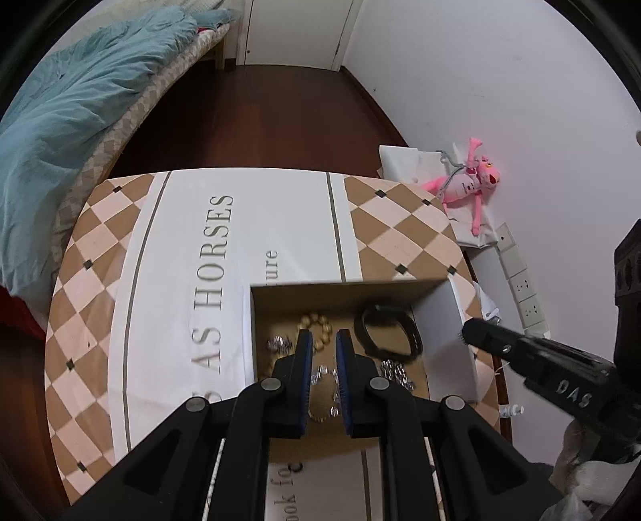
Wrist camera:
<question>Determine whether the point at 432,243 is positioned farther from the camera than the point at 462,324. (yes/no)</question>
<answer>yes</answer>
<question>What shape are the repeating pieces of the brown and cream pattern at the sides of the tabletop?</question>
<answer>Diamonds</answer>
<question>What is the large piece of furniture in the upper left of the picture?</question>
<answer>It is a bed with light blue bedding.</answer>
<question>distance from the open cardboard box @ 344,295 to the point at 217,382?</question>
<answer>135 millimetres</answer>
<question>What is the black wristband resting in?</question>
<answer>An open box</answer>
<question>How far does the point at 347,63 lie from the point of view of this shot?</question>
<answer>1578 millimetres</answer>
